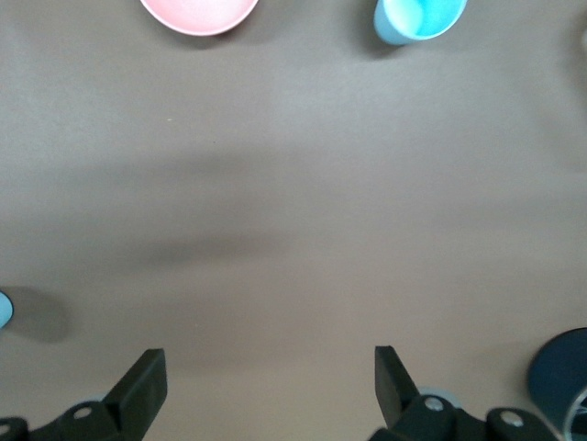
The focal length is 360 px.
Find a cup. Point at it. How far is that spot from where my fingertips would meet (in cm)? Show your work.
Where the fingertips would meet: at (272, 351), depth ≈ 16.4 cm
Cup: at (418, 23), depth ≈ 38.1 cm
Forward = object depth - fingertip depth = 38.1 - 16.4 = 21.7 cm
Right of the fingertips ≈ 14.4 cm
Down from the fingertips ≈ -27.5 cm
Straight-line distance = sqrt(forward^2 + right^2 + down^2) = sqrt(21.7^2 + 14.4^2 + (-27.5)^2) = 37.9 cm
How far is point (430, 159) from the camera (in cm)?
43.3
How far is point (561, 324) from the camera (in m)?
0.50
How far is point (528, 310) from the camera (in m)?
0.49
